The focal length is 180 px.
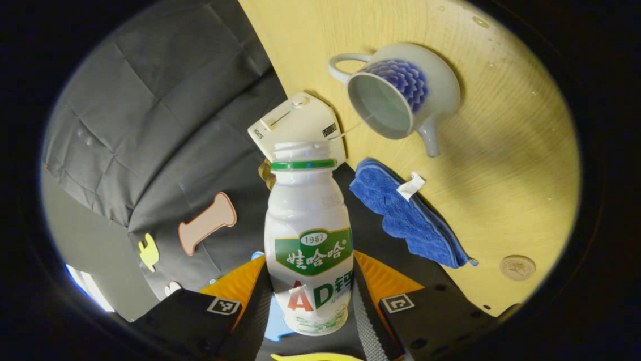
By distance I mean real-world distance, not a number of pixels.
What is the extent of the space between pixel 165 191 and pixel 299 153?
1.819ft

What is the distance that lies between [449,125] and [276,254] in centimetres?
20.9

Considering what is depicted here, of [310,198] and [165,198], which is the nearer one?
[310,198]

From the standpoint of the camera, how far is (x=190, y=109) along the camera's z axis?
0.411 metres

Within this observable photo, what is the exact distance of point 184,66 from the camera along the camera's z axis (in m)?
0.401

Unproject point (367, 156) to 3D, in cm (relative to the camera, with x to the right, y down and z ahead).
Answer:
(9.9, -5.7, 36.9)

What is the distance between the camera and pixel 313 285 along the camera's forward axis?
3.48 inches

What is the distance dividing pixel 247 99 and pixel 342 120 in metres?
0.302

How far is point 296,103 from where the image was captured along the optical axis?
315mm

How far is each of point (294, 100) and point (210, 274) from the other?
0.569m

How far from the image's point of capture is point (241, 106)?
0.437 meters

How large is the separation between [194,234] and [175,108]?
0.459 m

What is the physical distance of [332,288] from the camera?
0.310ft

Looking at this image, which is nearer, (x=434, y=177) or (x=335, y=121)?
(x=434, y=177)

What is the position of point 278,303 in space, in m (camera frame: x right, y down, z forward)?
(-0.028, 0.104, 0.102)

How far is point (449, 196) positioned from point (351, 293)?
0.223m

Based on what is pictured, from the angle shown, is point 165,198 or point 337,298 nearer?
point 337,298

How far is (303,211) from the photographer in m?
0.088

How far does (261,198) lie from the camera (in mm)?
441

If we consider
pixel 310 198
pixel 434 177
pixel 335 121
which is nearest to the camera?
pixel 310 198

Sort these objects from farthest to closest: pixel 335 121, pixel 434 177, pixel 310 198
pixel 335 121 → pixel 434 177 → pixel 310 198

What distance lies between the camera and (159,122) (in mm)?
394

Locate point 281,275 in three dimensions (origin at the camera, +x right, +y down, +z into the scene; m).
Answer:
(-0.022, 0.064, 0.093)
